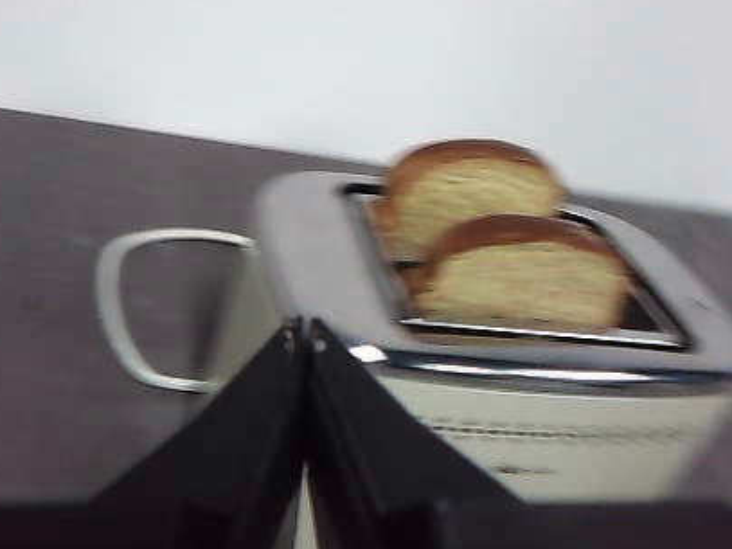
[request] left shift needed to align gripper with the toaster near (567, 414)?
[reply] No
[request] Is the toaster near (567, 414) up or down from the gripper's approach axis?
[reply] Down
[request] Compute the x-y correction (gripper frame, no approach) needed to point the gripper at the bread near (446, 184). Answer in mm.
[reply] 74 mm right, 77 mm down
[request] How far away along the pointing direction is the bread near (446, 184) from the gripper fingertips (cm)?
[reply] ~27.8 cm
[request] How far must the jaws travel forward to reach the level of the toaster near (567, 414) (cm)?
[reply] ~19.2 cm
